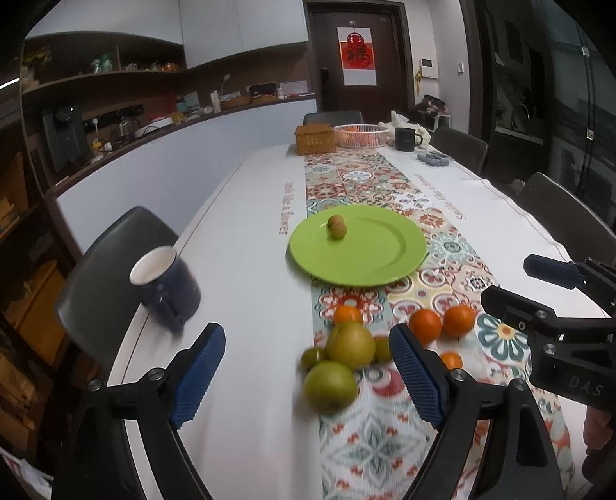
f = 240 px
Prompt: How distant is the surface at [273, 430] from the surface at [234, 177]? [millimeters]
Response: Roughly 794 millimeters in a straight line.

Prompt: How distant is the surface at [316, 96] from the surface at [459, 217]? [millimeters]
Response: Roughly 1867 millimeters in a straight line.

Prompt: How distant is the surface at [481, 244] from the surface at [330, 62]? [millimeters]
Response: Roughly 2327 millimeters in a straight line.

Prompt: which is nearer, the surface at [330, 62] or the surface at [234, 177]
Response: Closer: the surface at [234, 177]

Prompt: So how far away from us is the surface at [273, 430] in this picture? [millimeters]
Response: 179 millimeters from the camera.

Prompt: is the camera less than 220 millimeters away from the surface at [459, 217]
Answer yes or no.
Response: no

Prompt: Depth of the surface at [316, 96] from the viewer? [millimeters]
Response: Its depth is about 1788 millimeters.

